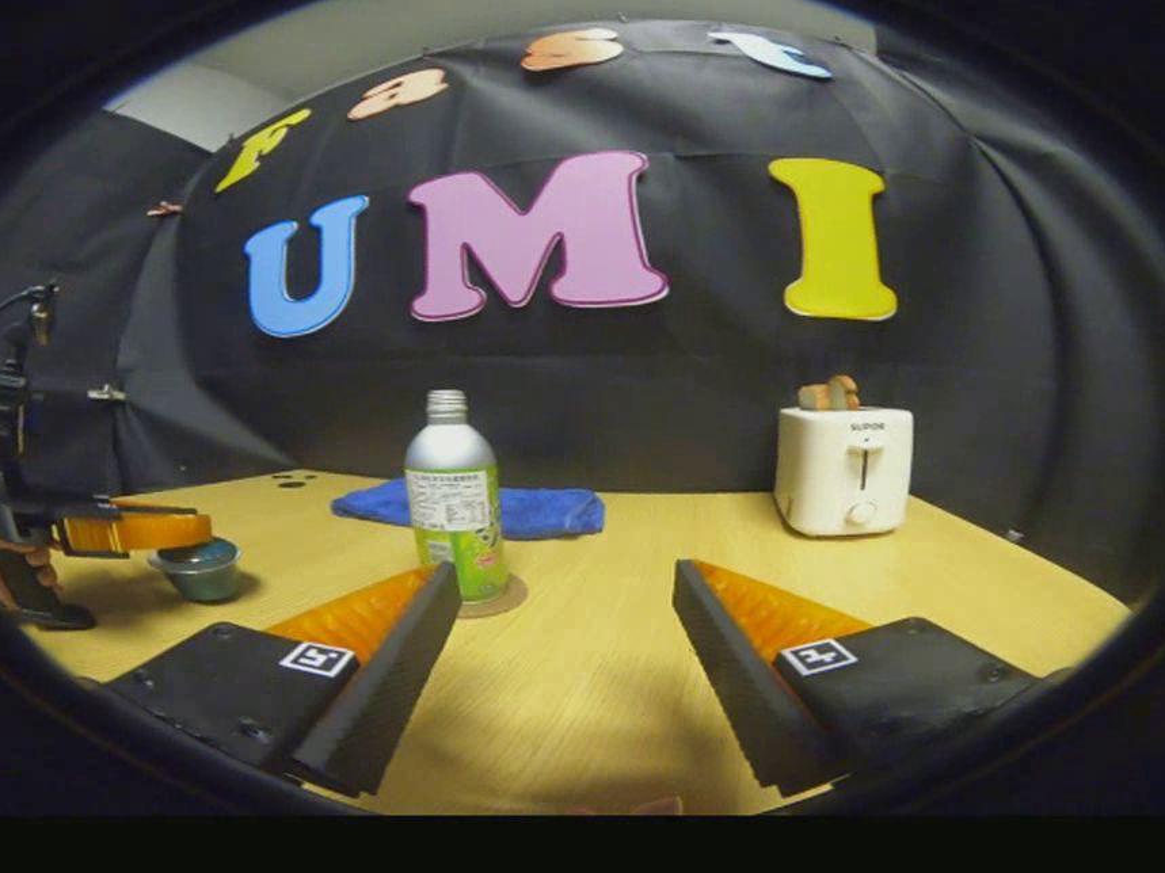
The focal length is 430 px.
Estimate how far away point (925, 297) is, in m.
0.434
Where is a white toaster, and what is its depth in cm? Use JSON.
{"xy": [844, 450], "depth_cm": 34.5}
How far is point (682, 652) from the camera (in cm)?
21.1
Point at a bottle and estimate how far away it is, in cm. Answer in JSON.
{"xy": [452, 464], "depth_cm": 27.2}
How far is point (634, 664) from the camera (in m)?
0.203
